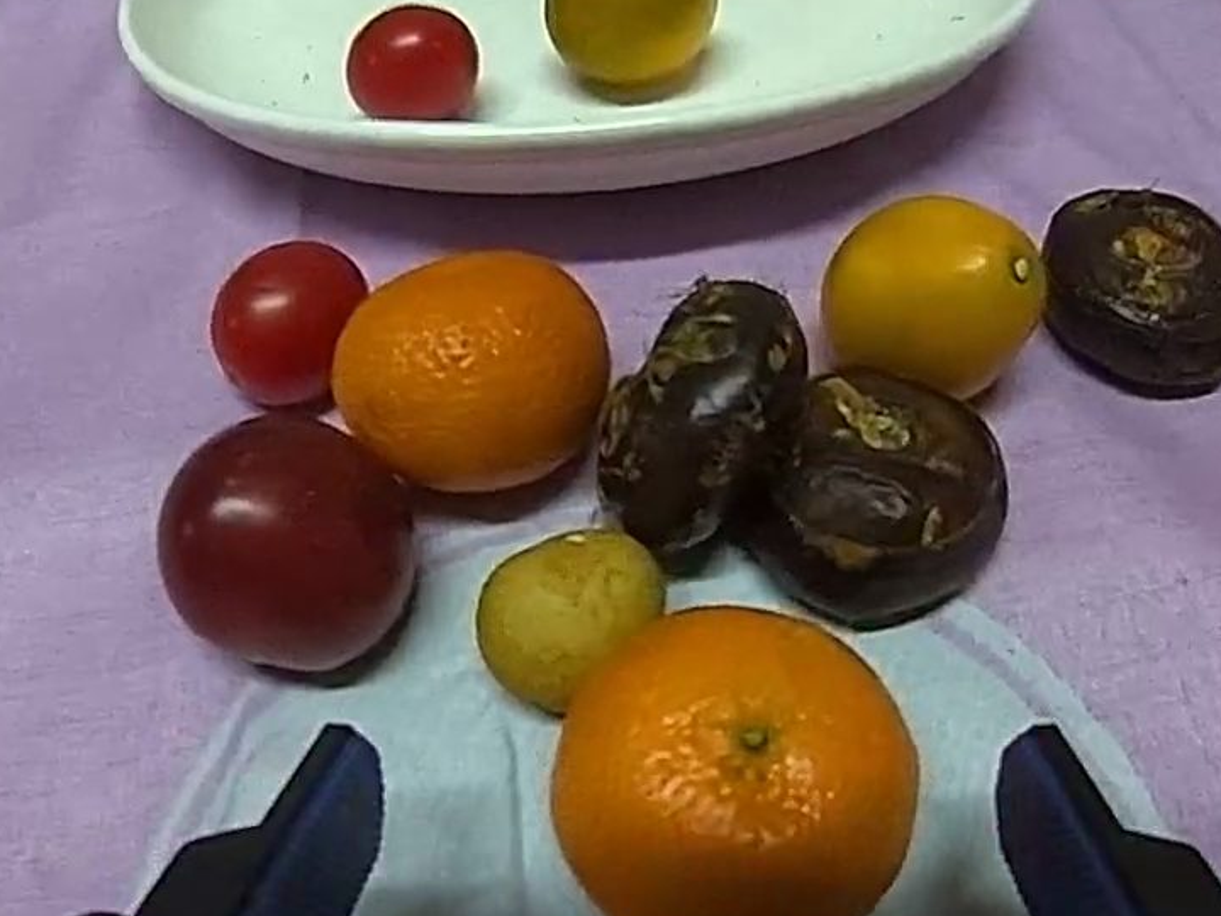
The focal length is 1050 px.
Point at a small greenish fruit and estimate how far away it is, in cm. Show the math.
Pixel: (572, 619)
Opposite edges: (493, 676), (631, 538)
Size in the image = √((631 - 493)² + (676 - 538)²) = 195 px
True size ≈ 2.7 cm
Depth = focal length · true size / size in the image = 1050 · 2.7 / 195 = 14.5 cm
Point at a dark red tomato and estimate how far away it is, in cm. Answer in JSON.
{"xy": [284, 543], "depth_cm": 13.6}
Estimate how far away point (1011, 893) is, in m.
0.134
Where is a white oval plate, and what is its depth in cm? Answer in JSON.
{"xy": [908, 68], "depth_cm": 19.4}
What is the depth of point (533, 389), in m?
0.156
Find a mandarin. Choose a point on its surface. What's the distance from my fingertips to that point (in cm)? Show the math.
Where the fingertips would meet: at (682, 737), depth ≈ 13.1 cm
Mandarin: at (733, 784), depth ≈ 11.0 cm
Forward = object depth - fingertip depth = 11.0 - 13.1 = -2.1 cm
Right of the fingertips ≈ 0.6 cm
Down from the fingertips ≈ 0.0 cm
Total distance = √(forward² + right² + down²) = √((-2.1)² + 0.6² + 0.0²) = 2.2 cm
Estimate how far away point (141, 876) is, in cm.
13.2
